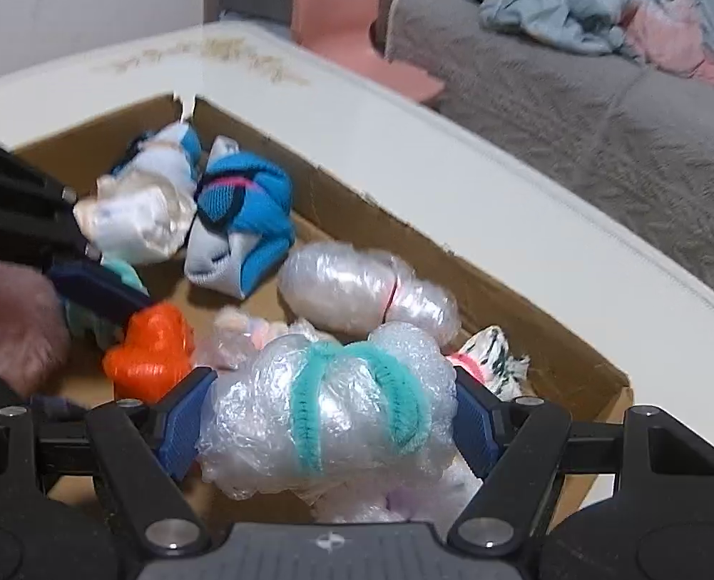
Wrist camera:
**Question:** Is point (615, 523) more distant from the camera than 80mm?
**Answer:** nope

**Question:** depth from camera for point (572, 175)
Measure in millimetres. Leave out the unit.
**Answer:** 1032

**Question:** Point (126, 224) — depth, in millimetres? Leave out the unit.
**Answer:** 216

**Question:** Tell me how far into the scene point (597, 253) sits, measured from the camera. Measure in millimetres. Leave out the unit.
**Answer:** 337

